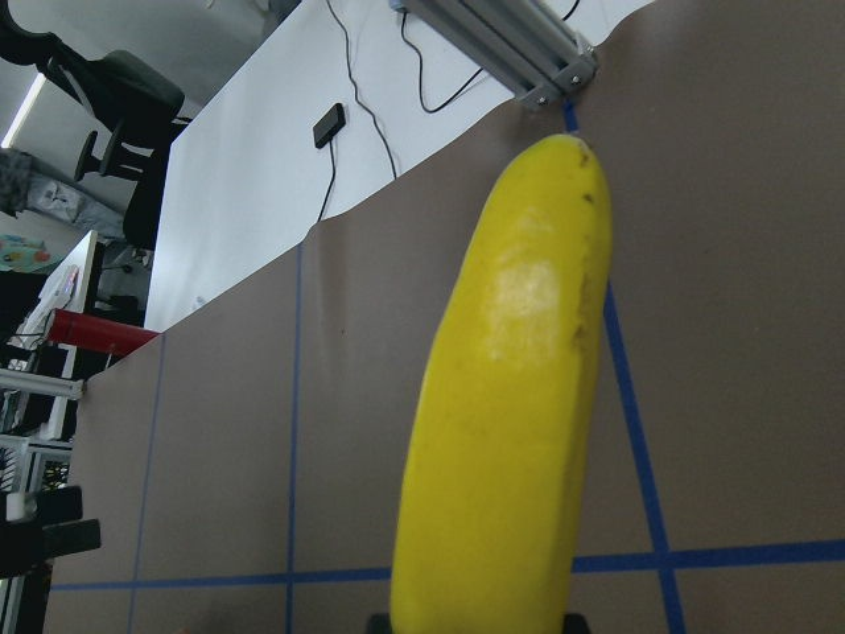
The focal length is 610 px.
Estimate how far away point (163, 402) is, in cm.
88.8
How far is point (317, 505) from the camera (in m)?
0.594
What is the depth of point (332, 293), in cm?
67.1
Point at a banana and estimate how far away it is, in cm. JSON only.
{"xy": [497, 455], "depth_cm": 12.5}
